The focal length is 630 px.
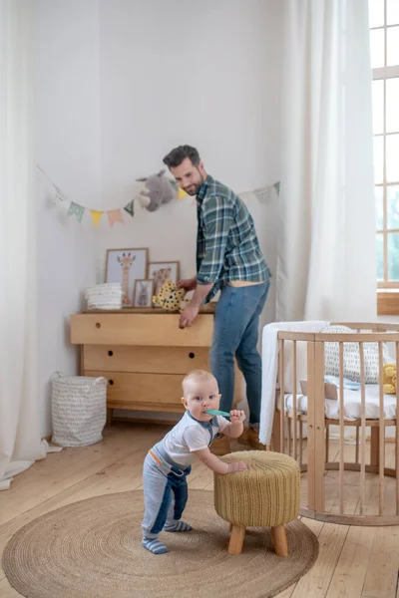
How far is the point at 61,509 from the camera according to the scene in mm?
2158

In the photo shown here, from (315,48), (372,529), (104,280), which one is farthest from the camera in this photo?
(104,280)

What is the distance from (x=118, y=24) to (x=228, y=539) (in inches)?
118

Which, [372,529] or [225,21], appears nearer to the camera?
[372,529]

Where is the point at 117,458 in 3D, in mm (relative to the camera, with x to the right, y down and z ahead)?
(-369, 718, 2842)

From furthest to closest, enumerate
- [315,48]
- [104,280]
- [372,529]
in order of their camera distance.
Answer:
[104,280] > [315,48] > [372,529]

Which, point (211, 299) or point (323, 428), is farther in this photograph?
point (211, 299)

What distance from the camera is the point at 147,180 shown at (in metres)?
3.55

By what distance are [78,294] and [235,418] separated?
1.95 meters

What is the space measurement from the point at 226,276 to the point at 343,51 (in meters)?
1.27

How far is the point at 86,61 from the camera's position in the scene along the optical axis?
362 cm

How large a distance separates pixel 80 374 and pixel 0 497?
4.15 ft

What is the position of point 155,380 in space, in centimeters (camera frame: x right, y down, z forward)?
(-23, 43, 333)

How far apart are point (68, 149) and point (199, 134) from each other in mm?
725

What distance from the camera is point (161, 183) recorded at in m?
3.52

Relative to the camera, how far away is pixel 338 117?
3094 millimetres

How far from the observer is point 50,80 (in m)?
3.26

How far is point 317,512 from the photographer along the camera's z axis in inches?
80.6

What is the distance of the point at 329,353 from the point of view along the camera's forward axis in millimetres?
2561

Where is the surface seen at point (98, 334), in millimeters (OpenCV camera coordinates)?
(-531, 186, 3322)

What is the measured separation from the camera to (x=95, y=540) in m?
1.89

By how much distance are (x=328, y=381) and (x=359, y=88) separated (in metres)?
1.59

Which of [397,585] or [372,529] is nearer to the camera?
[397,585]
